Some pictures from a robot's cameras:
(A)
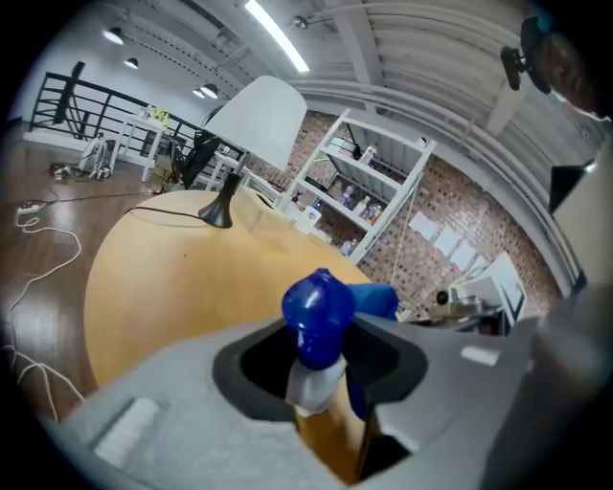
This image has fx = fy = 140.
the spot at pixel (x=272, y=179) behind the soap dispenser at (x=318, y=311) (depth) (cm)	224
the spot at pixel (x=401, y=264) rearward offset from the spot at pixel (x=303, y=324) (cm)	137
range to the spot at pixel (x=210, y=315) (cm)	15
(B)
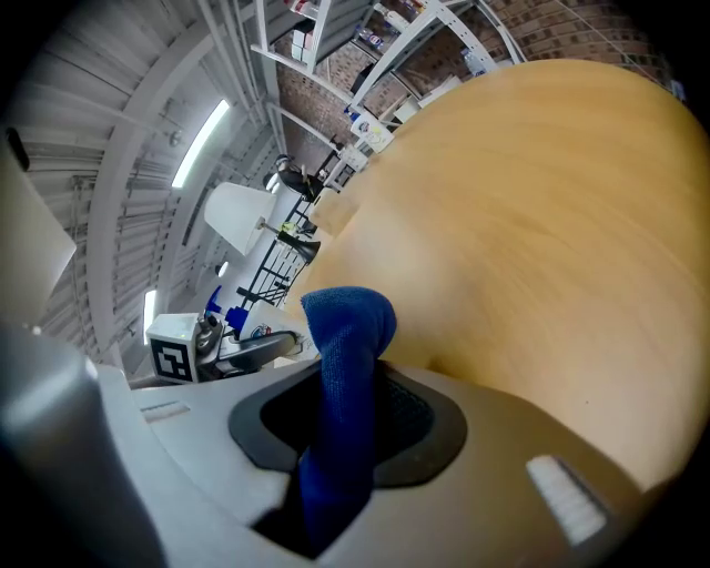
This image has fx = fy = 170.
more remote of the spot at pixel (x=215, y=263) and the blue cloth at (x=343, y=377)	spot at pixel (x=215, y=263)
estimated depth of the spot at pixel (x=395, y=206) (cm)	25
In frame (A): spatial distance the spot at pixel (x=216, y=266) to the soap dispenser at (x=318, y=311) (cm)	23
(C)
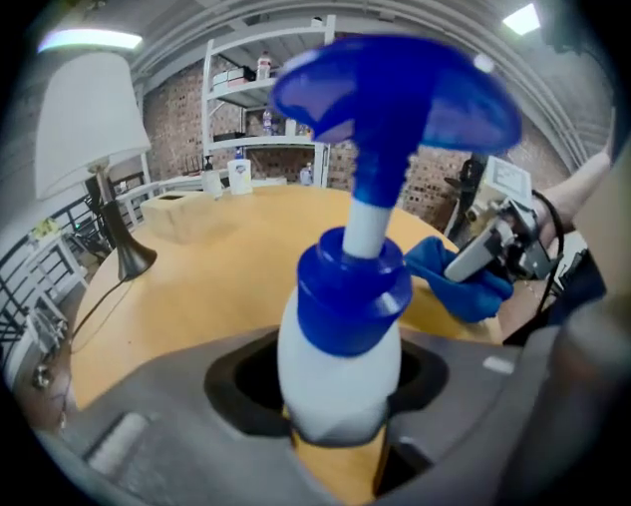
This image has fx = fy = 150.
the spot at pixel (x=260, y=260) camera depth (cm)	24
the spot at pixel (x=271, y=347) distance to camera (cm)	8
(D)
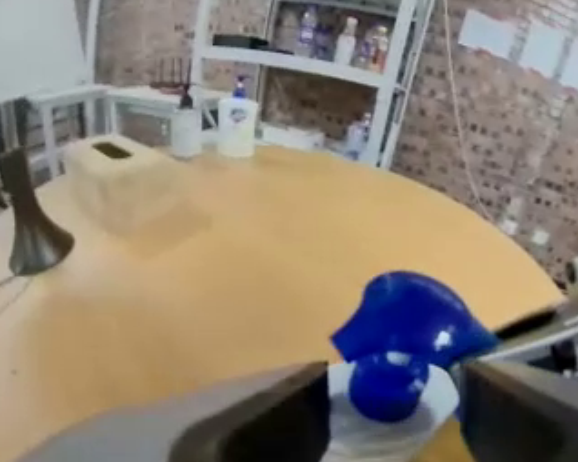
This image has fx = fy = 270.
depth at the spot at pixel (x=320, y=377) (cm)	8
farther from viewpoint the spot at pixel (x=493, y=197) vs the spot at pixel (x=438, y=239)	spot at pixel (x=493, y=197)
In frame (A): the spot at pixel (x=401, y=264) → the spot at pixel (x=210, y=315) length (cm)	171
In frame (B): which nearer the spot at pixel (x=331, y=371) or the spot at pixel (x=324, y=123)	spot at pixel (x=331, y=371)
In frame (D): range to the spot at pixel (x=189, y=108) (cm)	62
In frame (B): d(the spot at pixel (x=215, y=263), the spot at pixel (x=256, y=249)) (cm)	128
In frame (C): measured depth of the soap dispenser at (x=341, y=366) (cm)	6
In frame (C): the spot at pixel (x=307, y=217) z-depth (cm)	40
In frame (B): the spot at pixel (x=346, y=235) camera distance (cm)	38
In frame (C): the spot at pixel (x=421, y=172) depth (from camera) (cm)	123
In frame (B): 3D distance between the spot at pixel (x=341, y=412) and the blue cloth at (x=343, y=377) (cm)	2
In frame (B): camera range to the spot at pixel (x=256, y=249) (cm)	406
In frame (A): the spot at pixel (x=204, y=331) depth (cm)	13
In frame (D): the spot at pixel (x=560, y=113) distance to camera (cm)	91
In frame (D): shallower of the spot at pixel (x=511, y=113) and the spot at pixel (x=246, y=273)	spot at pixel (x=246, y=273)
